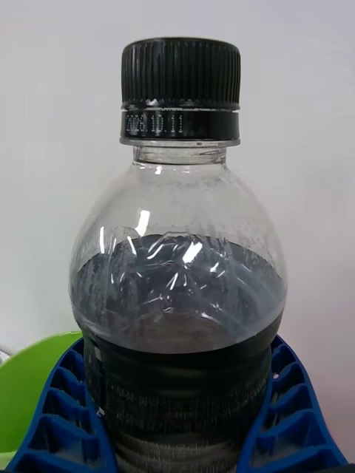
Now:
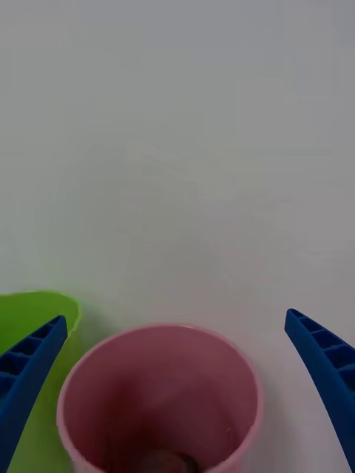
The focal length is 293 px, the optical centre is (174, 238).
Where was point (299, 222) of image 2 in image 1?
out of view
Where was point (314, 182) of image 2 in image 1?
out of view
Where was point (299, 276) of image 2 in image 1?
out of view
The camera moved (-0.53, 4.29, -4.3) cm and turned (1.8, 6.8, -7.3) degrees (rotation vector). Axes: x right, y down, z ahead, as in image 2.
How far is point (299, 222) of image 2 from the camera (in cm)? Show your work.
Same point in image 1: out of view, so can't triangulate
Depth ≈ 26.0 cm
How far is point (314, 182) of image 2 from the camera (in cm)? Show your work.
Same point in image 1: out of view, so can't triangulate
Depth ≈ 24.6 cm
